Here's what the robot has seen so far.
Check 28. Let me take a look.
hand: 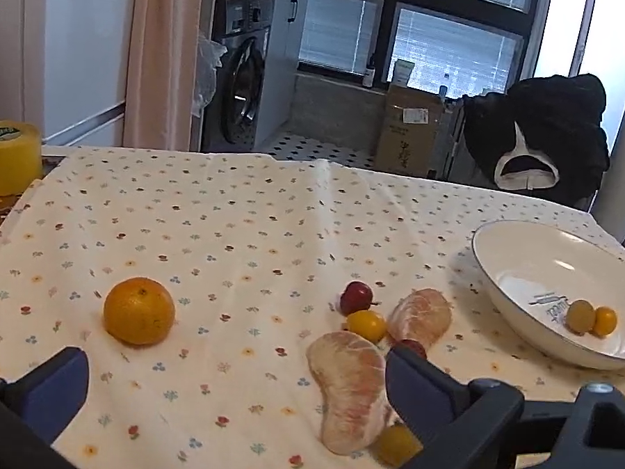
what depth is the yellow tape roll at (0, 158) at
17.4 in

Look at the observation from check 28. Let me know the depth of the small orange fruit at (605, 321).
13.9 in

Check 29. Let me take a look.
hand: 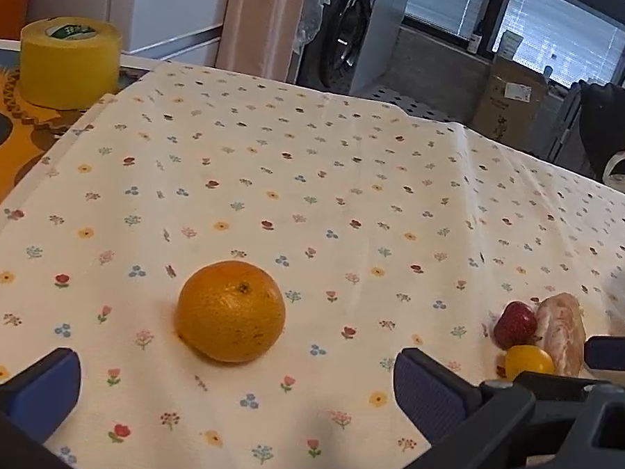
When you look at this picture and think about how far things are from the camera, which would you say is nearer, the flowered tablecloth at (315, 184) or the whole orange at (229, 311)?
the whole orange

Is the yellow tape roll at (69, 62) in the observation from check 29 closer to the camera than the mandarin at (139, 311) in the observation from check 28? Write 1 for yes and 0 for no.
0

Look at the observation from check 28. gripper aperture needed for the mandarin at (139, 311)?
1.7 in

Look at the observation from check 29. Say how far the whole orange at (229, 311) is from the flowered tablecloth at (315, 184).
6.4 in

